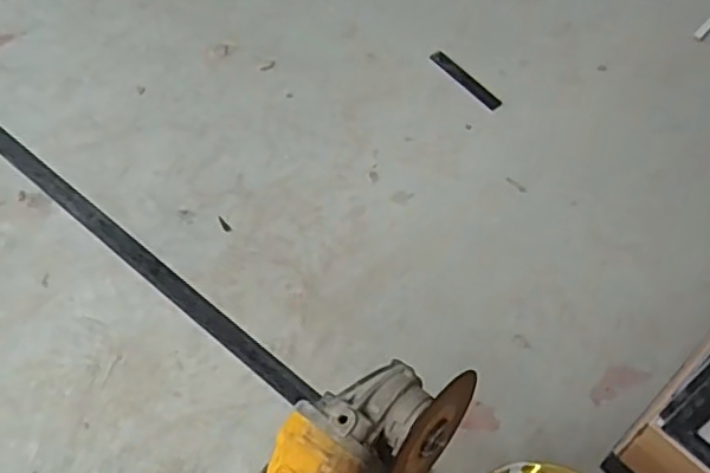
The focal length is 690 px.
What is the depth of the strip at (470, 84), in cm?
104.3
